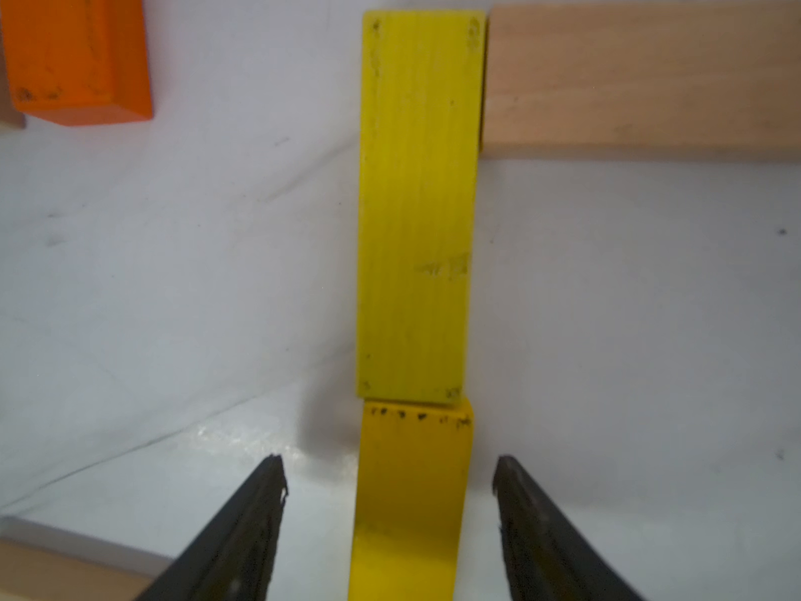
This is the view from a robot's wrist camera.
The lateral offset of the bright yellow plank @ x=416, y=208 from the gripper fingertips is 6mm to the right.
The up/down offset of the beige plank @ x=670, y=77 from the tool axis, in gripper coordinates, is 94mm up.
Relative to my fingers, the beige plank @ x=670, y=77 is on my right.
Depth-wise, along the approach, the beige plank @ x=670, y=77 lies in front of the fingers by 25mm.
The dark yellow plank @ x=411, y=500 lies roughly 9mm from the fingertips.
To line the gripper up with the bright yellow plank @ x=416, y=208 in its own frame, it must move 68mm up.
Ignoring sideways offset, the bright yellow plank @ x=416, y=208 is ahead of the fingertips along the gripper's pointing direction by 18mm.
